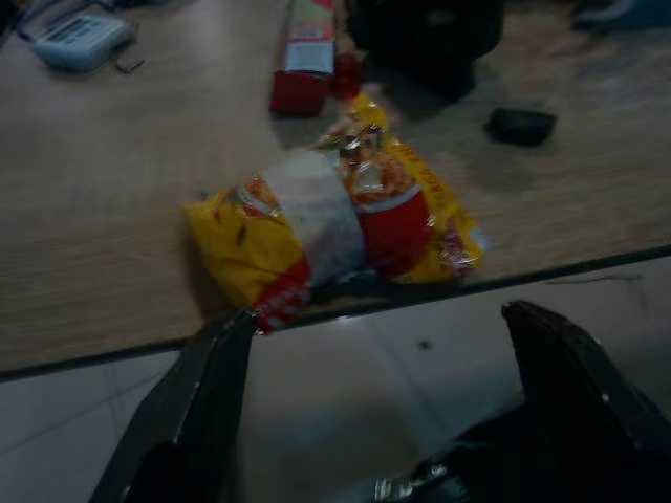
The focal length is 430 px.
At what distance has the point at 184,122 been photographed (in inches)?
13.09

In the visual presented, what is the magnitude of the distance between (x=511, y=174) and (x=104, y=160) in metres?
0.28

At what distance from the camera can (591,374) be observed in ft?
0.25

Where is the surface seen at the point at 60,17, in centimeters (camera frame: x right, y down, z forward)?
(-32.6, -27.6, 50.0)

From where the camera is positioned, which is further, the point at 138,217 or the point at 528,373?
the point at 138,217

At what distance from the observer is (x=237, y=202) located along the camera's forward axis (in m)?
0.21

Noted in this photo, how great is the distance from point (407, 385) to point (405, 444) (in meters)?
0.12

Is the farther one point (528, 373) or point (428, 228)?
point (428, 228)

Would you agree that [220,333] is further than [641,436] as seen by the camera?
Yes

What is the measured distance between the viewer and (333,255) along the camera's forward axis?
20.6cm

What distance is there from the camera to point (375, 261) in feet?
0.72

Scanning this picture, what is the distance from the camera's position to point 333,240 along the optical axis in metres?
0.20

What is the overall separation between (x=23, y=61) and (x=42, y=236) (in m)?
0.30

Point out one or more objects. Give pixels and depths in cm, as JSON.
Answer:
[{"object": "small black block", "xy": [521, 125], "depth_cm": 28.9}]

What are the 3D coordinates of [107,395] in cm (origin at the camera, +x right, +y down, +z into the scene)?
(-49.4, 30.3, 91.0)

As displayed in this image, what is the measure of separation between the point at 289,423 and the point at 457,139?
0.75 metres

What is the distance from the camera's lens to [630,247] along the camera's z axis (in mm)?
225

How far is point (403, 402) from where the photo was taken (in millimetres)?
906
